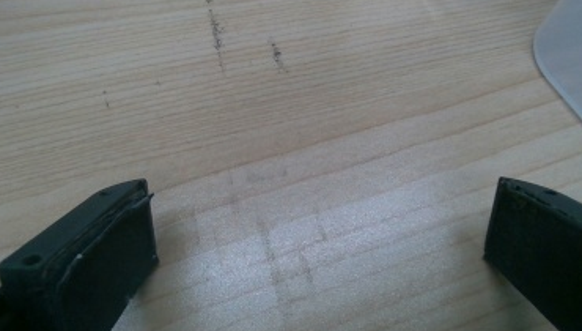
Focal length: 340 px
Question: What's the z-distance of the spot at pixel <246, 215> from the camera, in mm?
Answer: Maybe 102 mm.

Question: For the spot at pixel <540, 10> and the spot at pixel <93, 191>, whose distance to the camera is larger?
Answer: The spot at pixel <540, 10>, it's more distant.

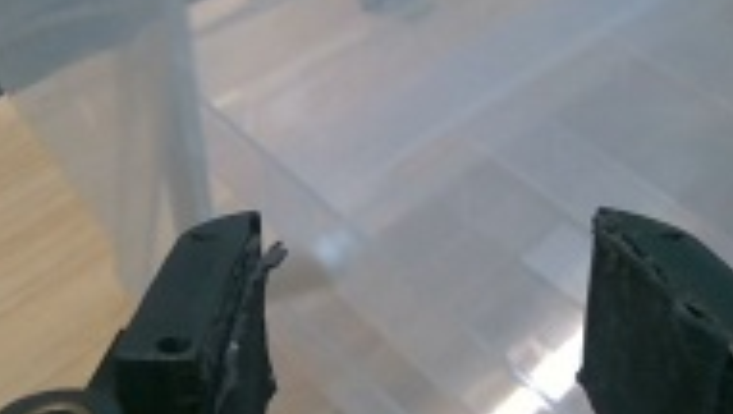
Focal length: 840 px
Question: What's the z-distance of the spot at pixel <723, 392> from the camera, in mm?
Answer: Maybe 74 mm.

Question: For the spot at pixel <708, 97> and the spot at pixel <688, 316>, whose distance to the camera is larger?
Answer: The spot at pixel <708, 97>, it's more distant.

